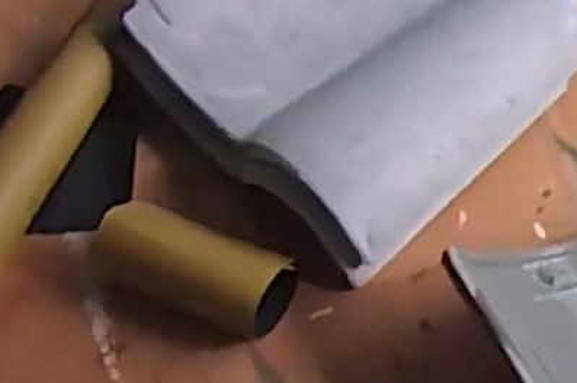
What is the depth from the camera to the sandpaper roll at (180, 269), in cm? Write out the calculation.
Opposite edges: (94, 231), (287, 307)
Actual size across the line of sight ≈ 15.1 cm
Apparent size = √((287 - 94)² + (307 - 231)²) = 207 px
Focal length ≈ 960 px
Distance = focal length × actual size / apparent size = 960 × 15.1 / 207 = 70.0 cm
